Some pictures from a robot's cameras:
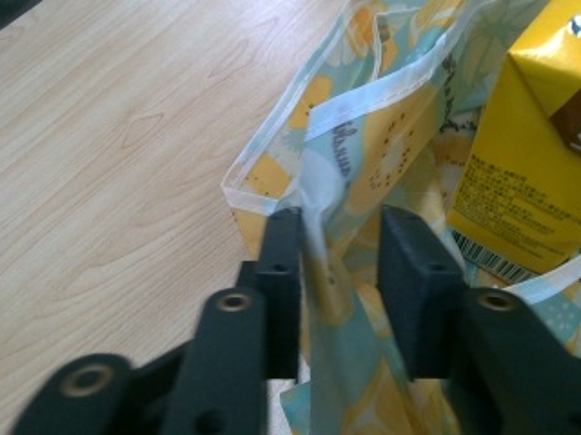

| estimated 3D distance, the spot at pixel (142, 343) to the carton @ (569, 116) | 18.0 cm |
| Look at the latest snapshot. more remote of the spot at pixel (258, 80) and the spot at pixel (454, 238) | The spot at pixel (258, 80) |
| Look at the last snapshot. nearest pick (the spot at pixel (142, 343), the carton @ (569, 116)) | The carton @ (569, 116) |
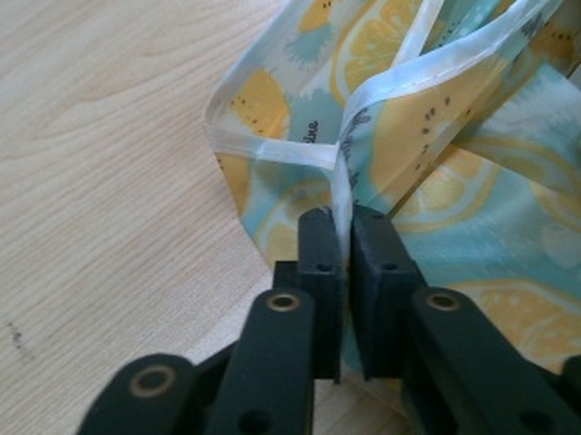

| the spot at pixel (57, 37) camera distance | 17.0 cm |
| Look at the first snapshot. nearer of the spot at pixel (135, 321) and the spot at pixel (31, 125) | The spot at pixel (135, 321) |
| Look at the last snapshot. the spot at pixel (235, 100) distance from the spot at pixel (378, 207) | 6.0 cm |
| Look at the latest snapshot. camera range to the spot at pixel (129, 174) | 14.1 cm |
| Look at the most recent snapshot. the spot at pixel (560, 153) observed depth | 10.2 cm |
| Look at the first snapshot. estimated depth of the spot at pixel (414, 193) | 17.7 cm |
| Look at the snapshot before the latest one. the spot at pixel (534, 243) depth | 12.2 cm |
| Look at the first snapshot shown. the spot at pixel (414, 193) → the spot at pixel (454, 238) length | 3.0 cm |
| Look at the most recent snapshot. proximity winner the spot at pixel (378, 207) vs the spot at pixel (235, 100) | The spot at pixel (378, 207) |
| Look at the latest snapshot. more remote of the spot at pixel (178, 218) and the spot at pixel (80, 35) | The spot at pixel (80, 35) |
